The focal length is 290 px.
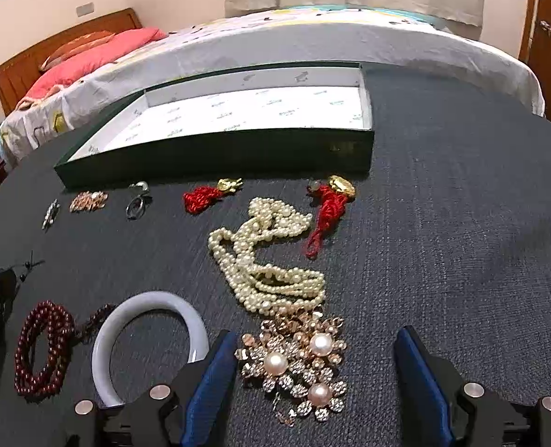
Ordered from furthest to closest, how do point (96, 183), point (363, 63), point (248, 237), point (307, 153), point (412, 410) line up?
point (363, 63) → point (96, 183) → point (307, 153) → point (248, 237) → point (412, 410)

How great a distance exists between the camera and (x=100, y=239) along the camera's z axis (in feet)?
0.631

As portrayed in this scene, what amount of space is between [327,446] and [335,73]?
0.376 metres

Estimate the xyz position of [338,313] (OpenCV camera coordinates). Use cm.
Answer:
(2.9, 4.1, 12.4)

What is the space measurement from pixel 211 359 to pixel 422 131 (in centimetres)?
26.1

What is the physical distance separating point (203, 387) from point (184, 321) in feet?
0.209

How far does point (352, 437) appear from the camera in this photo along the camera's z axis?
0.275 feet

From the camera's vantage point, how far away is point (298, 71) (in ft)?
1.106

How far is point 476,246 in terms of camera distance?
0.137 metres

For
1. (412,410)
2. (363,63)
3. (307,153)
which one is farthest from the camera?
(363,63)

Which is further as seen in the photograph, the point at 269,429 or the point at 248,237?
the point at 248,237

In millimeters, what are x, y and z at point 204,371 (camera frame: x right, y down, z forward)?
(-25, 47, 83)

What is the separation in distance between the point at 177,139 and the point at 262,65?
0.211 metres

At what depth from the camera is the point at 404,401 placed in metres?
0.090

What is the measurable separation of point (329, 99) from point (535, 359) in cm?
31.1

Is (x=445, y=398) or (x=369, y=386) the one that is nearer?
(x=445, y=398)

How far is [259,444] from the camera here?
0.087 meters

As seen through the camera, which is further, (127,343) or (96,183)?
(96,183)

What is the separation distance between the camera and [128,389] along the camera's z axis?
109mm

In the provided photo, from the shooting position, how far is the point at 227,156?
209mm

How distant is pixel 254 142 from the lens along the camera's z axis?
0.643 feet

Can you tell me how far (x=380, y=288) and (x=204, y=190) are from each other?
0.129 meters

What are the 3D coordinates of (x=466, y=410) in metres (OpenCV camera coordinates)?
(0.050, 0.049, 0.052)
